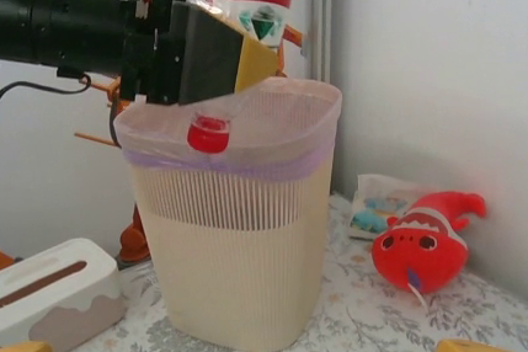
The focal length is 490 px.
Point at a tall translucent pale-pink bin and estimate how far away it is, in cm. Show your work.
Location: (234, 251)
Endpoints: (136, 199), (326, 221)
Apparent span = √((326 − 136)² + (221 − 199)²) = 191 px
True span ≈ 22.6 cm
Depth = focal length × true span ÷ apparent span = 490 × 22.6 ÷ 191 = 58.0 cm
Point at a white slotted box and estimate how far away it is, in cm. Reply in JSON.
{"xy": [49, 293], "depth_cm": 62.5}
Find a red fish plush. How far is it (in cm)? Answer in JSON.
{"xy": [425, 240], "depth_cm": 67.8}
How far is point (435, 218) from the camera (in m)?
0.709
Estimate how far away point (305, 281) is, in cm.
60.2
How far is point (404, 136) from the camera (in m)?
0.868
